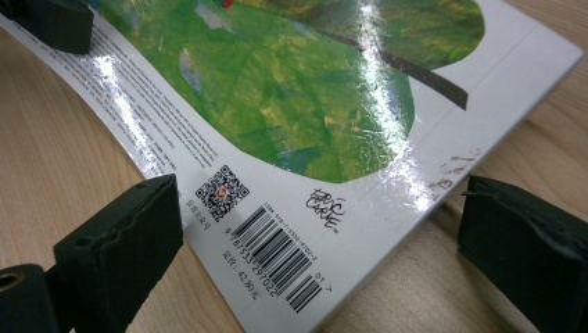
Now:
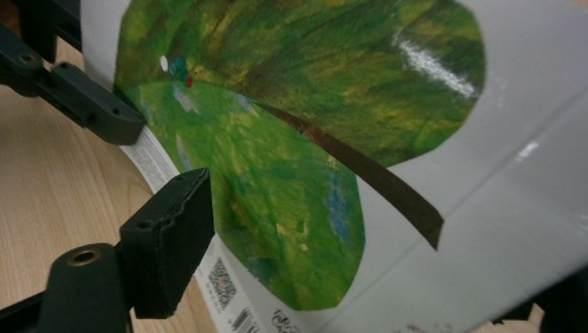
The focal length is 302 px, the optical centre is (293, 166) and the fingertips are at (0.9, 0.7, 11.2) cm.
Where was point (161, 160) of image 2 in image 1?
[138, 75]
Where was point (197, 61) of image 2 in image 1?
out of view
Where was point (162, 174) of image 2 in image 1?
[134, 91]
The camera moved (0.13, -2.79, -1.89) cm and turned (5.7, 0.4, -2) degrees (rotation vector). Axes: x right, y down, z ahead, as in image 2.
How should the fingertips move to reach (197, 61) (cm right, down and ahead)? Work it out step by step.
Match in image 1: out of view, so can't triangulate
Depth: about 10.2 cm
Right of the camera = (x - centre x) * depth / focal length = (197 - 293) * 10.2 / 302 = -3.2 cm
Down from the camera = (y - centre y) * depth / focal length = (61 - 166) * 10.2 / 302 = -3.5 cm
From the fingertips = (right, down, depth) - fingertips = (-3.2, -3.5, 10.2) - (0.9, 0.7, 11.2) = (-4.1, -4.2, -1.0) cm
Would closing now pinch that exact spot? no
